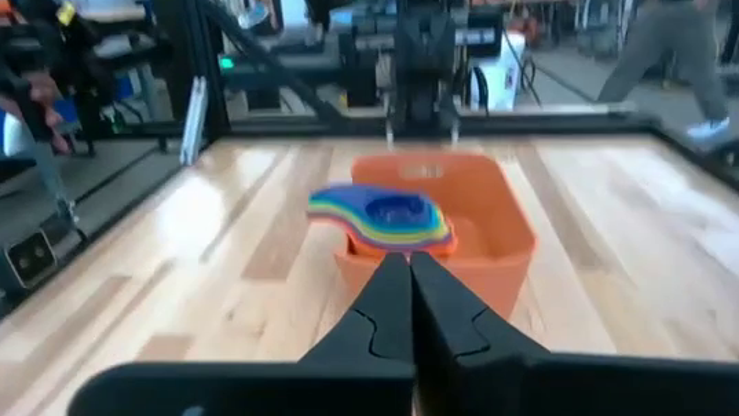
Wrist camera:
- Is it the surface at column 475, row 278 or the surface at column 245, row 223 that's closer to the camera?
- the surface at column 475, row 278
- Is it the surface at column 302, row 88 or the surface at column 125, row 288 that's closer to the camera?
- the surface at column 125, row 288
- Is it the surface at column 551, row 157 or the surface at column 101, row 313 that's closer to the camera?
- the surface at column 101, row 313
